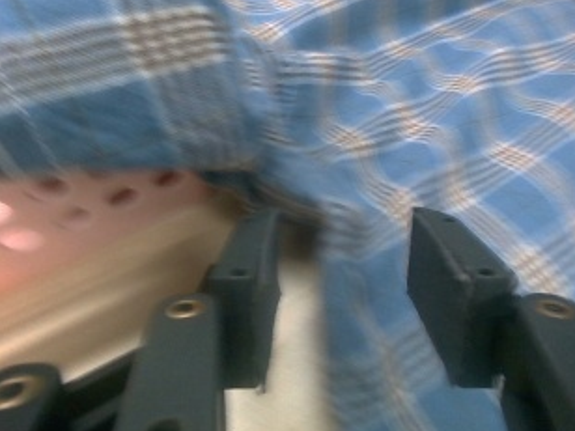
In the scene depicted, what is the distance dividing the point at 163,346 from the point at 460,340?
0.173ft

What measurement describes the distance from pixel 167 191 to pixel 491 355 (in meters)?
0.11

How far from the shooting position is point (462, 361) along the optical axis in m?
0.07

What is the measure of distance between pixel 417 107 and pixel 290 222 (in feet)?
0.28

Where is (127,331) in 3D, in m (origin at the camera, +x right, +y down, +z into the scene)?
(-0.050, 0.037, 0.130)

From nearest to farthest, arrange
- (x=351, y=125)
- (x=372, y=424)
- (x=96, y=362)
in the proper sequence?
(x=372, y=424) → (x=96, y=362) → (x=351, y=125)

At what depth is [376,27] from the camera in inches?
8.29

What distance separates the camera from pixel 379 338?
111mm

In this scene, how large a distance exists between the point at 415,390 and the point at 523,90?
0.571 ft

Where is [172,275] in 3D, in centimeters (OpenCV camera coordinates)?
(-3.9, 2.0, 14.0)

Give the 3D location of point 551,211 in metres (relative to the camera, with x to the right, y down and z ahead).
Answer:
(0.107, -0.002, 0.159)

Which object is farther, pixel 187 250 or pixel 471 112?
pixel 471 112

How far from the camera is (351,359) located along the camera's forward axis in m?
0.12

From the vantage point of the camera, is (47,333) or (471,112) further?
(471,112)

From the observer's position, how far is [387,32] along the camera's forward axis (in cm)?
21.2

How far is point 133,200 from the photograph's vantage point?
13.6 cm

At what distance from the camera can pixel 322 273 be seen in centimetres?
13.0

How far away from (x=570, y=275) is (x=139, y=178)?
151mm

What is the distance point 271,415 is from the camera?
0.12 metres

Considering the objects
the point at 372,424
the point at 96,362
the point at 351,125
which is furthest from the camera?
the point at 351,125

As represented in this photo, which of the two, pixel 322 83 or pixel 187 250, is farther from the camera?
pixel 322 83

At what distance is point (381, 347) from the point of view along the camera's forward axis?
108 mm
